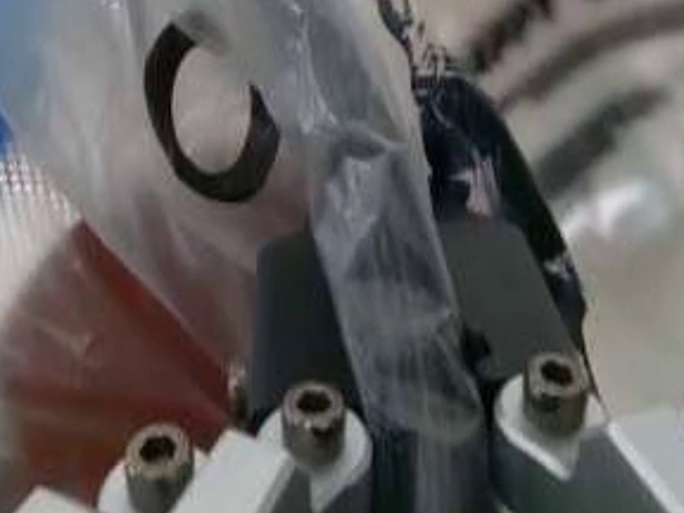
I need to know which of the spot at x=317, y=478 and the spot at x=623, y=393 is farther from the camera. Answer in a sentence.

Seen from the camera, of the spot at x=317, y=478 and the spot at x=623, y=393 the further one is the spot at x=623, y=393.

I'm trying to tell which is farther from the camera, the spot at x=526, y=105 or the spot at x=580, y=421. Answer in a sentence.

Of the spot at x=526, y=105 and the spot at x=580, y=421, the one farther from the camera is the spot at x=526, y=105.

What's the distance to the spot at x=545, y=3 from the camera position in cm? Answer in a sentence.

In this image, the depth of the spot at x=545, y=3 is roughly 40.1 cm.

